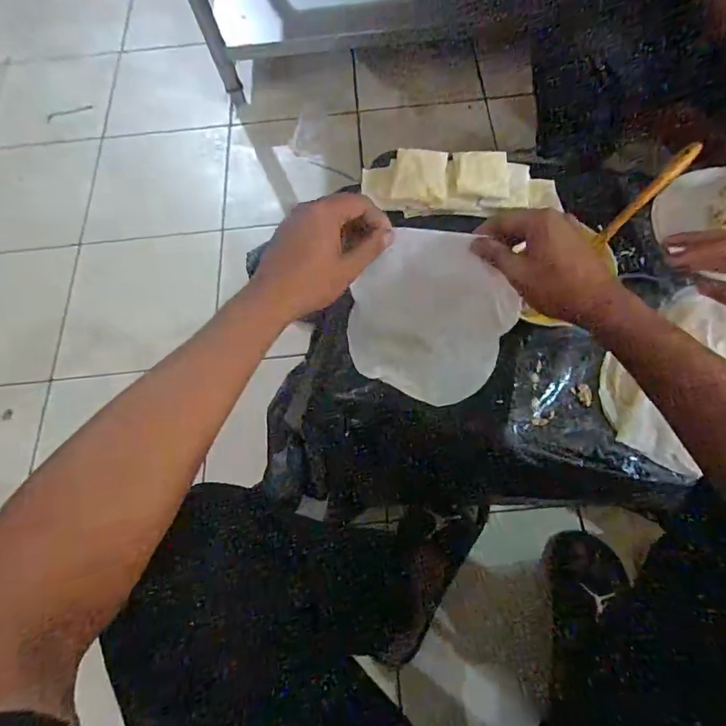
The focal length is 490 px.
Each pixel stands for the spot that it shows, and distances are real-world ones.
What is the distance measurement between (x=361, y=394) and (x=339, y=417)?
3.8 centimetres

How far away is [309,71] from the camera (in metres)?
1.12

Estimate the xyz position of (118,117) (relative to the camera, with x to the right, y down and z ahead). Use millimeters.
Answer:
(-583, -590, 1179)

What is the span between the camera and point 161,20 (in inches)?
50.46

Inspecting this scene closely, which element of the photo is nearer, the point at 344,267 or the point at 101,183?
the point at 344,267

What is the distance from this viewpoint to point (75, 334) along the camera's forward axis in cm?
96.8

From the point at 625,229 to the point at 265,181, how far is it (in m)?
0.75

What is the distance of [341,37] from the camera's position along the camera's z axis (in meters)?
1.08

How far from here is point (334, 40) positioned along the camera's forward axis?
3.559 feet

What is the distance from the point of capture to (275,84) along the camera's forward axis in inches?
44.74

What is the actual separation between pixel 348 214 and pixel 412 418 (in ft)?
0.94

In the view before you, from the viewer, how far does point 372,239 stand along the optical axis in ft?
1.37

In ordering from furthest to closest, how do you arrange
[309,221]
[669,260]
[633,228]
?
[633,228] > [669,260] > [309,221]

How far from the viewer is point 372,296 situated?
59.3cm

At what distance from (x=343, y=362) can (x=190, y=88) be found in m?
0.97

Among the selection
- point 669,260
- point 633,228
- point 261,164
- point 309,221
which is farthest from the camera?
point 261,164

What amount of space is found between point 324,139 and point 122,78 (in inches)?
21.92

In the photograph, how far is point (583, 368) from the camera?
22.24 inches

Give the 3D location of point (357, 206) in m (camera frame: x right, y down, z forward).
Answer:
(-0.004, -0.135, 0.410)

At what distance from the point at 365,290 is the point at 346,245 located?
0.621 ft

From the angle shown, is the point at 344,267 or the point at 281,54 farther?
the point at 281,54

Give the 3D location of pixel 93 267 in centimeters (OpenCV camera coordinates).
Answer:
(-52.4, -19.1, 98.7)
